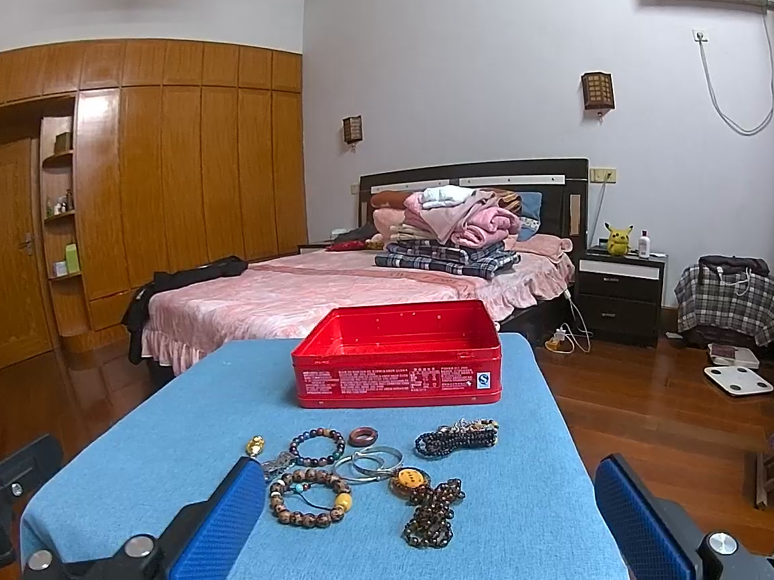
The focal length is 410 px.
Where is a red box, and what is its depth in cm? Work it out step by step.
Position in the image: (416, 354)
Edge pixels: (293, 360), (500, 350)
Size in the image = sqrt((500 - 293)^2 + (360 - 350)^2) = 207 px
Actual size: about 23.3 cm
Distance = focal length * actual size / size in the image = 410 * 23.3 / 207 = 46.1 cm
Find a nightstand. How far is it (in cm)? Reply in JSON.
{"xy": [617, 291], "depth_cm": 198.0}
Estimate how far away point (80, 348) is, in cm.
229.8
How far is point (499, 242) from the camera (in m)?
1.686
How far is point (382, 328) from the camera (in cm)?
66.4
